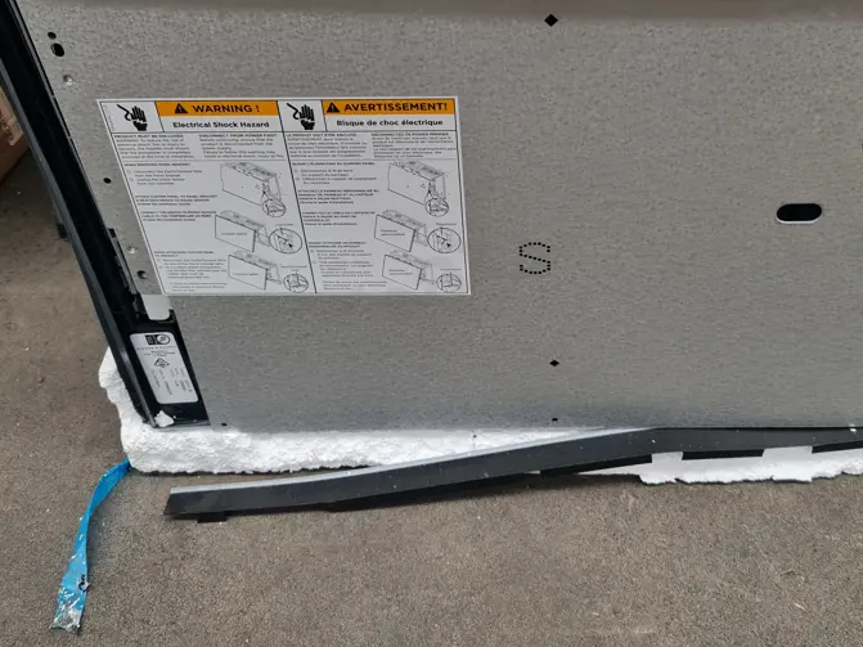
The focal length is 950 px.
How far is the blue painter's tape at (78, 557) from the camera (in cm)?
65.8
